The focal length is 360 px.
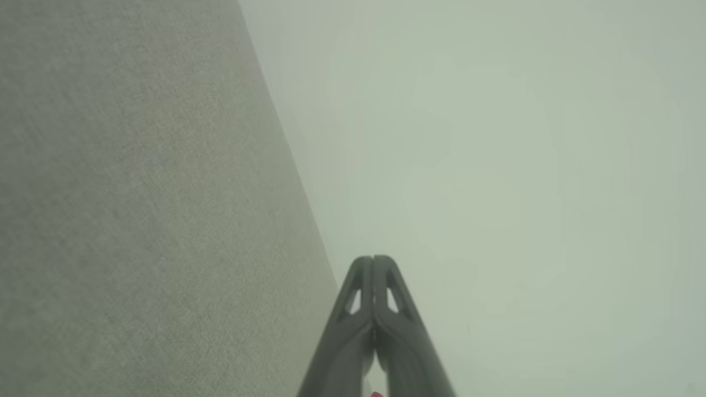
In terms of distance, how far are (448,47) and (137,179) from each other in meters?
0.453

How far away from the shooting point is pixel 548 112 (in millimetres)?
506

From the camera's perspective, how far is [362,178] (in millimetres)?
627

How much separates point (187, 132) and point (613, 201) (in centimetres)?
59.5

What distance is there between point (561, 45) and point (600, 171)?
19.5 centimetres

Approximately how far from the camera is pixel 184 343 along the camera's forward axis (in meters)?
0.192

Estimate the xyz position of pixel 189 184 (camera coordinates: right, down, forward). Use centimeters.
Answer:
(-10.0, -0.8, 22.9)

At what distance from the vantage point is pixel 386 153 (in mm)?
593

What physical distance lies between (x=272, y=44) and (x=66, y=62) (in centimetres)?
47.9

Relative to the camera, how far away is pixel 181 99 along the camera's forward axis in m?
0.241

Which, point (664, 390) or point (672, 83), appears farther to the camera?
point (664, 390)

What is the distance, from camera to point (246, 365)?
0.780 ft

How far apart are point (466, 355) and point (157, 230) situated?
65.3 cm

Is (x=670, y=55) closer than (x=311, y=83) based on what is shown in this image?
Yes

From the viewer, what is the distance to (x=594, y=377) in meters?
0.637

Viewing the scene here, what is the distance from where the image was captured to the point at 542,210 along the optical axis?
0.551 metres

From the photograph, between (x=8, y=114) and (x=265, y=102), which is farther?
(x=265, y=102)

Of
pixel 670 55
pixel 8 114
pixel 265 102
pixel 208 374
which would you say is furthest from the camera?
pixel 670 55

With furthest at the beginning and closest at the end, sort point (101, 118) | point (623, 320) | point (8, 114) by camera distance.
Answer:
point (623, 320) → point (101, 118) → point (8, 114)

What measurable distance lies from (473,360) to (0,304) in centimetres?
72.0

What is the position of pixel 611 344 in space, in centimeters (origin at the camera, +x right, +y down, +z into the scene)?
(49.4, 27.5, 60.8)

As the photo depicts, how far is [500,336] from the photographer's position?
25.26 inches

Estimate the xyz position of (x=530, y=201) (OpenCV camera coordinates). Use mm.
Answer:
(283, 4, 549)
